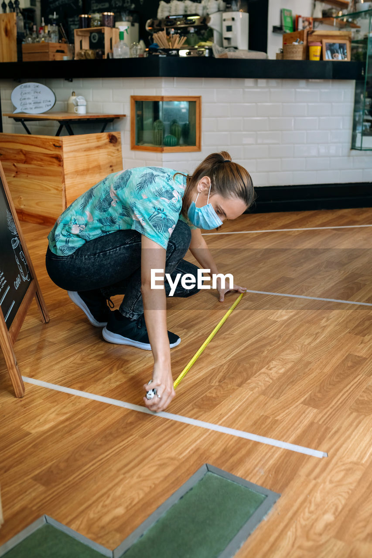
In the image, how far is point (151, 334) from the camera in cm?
142

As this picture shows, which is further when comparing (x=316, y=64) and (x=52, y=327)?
(x=316, y=64)

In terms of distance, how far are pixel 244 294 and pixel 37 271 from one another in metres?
1.12

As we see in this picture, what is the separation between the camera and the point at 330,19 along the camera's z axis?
6.23 metres

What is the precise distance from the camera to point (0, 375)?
1.80 metres

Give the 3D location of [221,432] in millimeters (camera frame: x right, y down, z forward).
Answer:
(95, 413, 1446)

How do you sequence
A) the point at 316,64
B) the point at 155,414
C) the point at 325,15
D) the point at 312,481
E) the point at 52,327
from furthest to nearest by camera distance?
the point at 325,15 → the point at 316,64 → the point at 52,327 → the point at 155,414 → the point at 312,481

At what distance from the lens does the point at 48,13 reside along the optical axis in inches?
255

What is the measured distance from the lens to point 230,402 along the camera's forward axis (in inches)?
63.1

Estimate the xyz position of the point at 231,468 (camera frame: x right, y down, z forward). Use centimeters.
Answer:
(11, 46, 130)

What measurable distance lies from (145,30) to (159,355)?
5.56 meters

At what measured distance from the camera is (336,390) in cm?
167

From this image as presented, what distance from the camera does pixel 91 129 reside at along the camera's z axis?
14.1ft

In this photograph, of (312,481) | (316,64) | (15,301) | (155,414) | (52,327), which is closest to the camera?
(312,481)

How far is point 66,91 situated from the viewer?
4.35 metres

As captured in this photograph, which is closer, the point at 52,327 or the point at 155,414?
the point at 155,414

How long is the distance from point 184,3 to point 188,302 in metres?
4.02

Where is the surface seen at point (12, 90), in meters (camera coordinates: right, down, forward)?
(-1.51, -1.64, 4.68)

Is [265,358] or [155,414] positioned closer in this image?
[155,414]

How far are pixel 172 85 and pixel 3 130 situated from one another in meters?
1.87

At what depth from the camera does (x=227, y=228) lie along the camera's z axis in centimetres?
386

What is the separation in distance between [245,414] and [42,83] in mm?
3839

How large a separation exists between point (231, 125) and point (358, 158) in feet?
4.11
